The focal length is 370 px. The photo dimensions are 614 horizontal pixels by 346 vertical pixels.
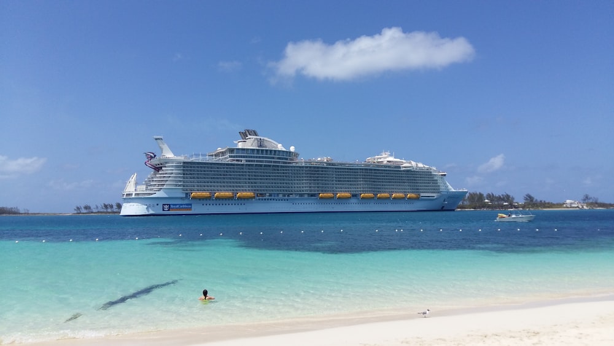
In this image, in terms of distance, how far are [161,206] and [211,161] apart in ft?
39.8

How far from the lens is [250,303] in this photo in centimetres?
1092

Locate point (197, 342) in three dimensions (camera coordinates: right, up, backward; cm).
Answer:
(-224, -347, -761)

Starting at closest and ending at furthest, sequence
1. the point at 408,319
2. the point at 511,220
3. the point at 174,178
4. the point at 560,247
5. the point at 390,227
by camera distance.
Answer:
1. the point at 408,319
2. the point at 560,247
3. the point at 390,227
4. the point at 511,220
5. the point at 174,178

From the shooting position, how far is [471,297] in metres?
11.2

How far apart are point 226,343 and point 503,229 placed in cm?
3659

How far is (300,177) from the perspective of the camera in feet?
251

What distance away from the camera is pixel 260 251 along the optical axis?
72.3 ft

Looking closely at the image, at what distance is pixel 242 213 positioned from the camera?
6969 cm

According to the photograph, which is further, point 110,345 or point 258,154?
point 258,154

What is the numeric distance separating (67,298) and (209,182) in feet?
189

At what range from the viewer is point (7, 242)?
31156 mm

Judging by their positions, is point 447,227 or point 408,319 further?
point 447,227

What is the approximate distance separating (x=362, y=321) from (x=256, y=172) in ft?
212

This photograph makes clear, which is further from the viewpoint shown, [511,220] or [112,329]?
[511,220]

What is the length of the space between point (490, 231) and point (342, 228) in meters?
13.8

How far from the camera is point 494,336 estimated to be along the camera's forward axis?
735 centimetres

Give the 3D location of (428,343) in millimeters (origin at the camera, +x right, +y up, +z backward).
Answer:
(2274, -3201, -6980)

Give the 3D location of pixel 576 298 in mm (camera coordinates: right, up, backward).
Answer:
(7782, -3612, -10734)

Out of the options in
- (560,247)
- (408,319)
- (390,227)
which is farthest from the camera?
(390,227)

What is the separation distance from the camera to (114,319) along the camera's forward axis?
9.67m

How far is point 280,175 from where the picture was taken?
245ft

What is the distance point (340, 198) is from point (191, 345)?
71907 millimetres
